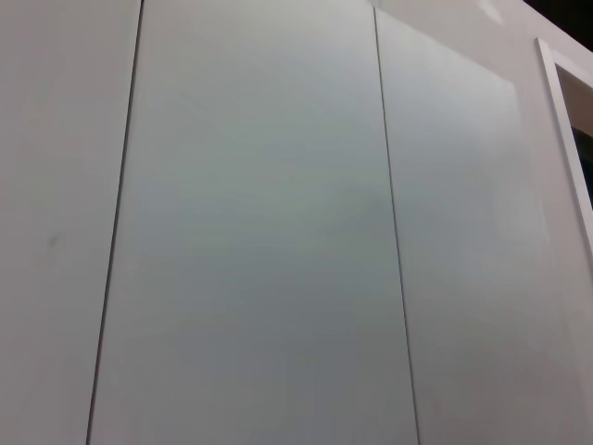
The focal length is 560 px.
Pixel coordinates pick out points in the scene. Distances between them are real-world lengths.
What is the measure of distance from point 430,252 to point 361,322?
0.207m

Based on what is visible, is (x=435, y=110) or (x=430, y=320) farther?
(x=435, y=110)

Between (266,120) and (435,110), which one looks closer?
(266,120)

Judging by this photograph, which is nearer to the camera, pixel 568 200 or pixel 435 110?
pixel 435 110

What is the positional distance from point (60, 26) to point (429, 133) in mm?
620

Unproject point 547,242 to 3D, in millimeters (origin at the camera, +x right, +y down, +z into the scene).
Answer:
(491, 37, 1137)

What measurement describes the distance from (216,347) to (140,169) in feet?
0.678

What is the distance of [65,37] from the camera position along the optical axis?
23.59 inches

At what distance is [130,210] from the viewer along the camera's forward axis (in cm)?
58.2

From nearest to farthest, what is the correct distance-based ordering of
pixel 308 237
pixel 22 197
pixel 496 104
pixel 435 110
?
pixel 22 197
pixel 308 237
pixel 435 110
pixel 496 104

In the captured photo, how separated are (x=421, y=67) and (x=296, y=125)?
1.253 ft

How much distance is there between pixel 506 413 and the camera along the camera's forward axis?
87.2cm

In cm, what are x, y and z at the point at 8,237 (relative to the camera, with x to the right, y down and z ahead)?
(-25.9, 1.2, 49.9)

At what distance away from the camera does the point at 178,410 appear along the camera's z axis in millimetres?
546

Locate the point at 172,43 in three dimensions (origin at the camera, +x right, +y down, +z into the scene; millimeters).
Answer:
(-159, -221, 690)

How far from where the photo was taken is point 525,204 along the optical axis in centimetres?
113.5

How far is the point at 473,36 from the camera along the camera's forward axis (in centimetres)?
123.1

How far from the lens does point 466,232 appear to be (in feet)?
3.167

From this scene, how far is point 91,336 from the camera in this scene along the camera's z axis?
0.516m

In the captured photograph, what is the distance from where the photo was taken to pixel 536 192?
1182mm

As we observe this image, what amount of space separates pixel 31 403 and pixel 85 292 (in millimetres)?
105

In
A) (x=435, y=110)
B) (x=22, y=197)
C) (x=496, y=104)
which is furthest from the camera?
(x=496, y=104)

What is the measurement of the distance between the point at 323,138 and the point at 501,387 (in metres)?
0.479
